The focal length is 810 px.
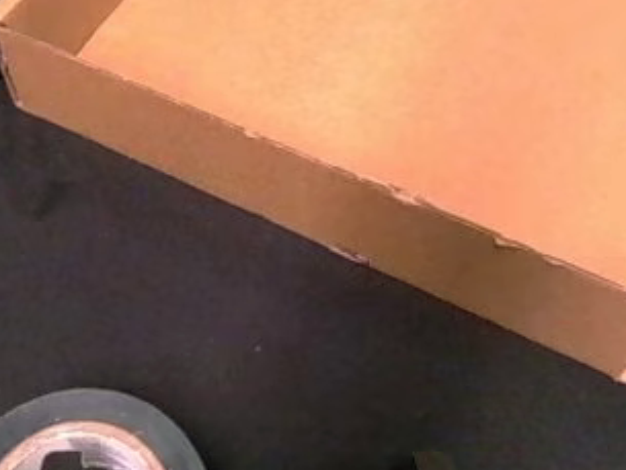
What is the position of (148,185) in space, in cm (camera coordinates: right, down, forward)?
(-5.0, -1.5, 23.9)

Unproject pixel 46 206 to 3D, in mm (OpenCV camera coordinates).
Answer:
(-79, -9, 233)

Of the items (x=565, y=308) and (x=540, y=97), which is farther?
(x=540, y=97)

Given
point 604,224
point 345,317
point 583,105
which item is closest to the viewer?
point 345,317

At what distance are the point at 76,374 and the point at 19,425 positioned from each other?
0.073ft

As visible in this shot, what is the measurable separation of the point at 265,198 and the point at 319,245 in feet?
0.068

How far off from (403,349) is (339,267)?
0.029 m

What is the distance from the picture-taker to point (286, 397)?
207mm

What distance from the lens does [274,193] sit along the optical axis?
22.3 centimetres

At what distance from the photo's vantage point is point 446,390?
0.212 meters

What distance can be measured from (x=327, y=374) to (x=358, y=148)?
0.247 feet

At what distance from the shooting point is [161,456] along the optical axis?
0.186m

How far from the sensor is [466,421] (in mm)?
208

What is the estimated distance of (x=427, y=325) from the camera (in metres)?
0.221

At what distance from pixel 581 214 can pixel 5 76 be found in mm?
178

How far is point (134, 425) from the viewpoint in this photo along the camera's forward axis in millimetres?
190

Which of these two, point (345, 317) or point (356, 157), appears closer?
point (345, 317)

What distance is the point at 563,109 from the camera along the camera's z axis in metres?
0.266

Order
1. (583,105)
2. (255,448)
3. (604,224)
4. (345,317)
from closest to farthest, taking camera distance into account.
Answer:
1. (255,448)
2. (345,317)
3. (604,224)
4. (583,105)

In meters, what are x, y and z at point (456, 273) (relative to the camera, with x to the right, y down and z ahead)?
(0.036, 0.010, 0.213)

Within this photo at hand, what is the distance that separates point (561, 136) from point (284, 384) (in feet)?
0.394

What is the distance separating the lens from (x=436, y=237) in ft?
0.672

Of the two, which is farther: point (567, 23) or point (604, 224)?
point (567, 23)
